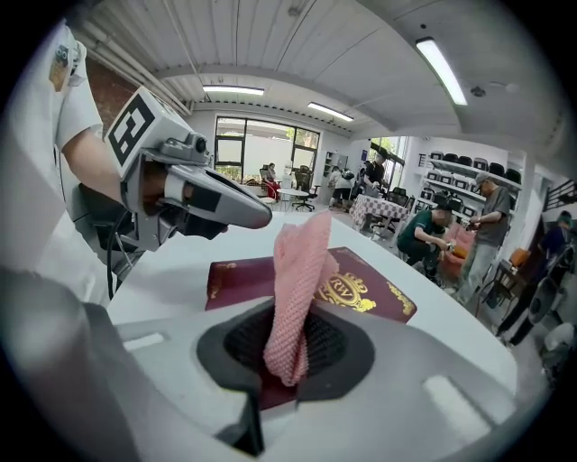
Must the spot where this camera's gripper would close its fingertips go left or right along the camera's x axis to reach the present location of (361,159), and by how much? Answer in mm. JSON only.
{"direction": "right", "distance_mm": 3062}

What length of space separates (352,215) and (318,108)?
2635mm

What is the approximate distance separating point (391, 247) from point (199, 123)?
6169 mm

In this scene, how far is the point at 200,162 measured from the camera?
0.144 m

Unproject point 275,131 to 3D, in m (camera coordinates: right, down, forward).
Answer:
(-0.492, -3.440, 4.109)

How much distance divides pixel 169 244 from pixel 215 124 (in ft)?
16.440

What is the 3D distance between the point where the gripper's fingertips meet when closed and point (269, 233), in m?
0.288

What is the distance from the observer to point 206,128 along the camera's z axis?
10.811 feet

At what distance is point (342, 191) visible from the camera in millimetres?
4160

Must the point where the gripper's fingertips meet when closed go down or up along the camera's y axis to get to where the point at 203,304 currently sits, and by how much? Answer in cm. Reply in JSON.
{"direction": "down", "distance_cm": 5.7}

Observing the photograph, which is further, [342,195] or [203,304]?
[342,195]

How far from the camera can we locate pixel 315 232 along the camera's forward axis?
98 millimetres

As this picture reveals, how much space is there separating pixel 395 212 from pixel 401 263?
2342 millimetres

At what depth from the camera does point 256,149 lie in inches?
165.69

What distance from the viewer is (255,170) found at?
4.491 m

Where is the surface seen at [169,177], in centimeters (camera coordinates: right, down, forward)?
(-10.5, -4.6, 9.1)

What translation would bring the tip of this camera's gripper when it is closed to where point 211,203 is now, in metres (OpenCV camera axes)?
(-0.062, -0.076, 0.003)

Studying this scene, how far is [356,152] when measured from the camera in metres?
4.778

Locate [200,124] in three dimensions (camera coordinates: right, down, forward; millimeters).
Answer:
(-2799, -3304, 3172)

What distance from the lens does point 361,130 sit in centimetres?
391.8

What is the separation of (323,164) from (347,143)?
1478 mm

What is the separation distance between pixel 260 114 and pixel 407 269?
5.239m

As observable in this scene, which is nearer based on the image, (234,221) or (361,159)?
(234,221)

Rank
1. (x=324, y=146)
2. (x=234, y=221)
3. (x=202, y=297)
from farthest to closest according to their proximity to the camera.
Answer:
(x=324, y=146) → (x=202, y=297) → (x=234, y=221)

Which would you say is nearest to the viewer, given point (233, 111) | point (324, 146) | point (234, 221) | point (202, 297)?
point (234, 221)

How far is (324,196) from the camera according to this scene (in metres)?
4.894

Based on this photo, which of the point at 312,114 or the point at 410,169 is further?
the point at 410,169
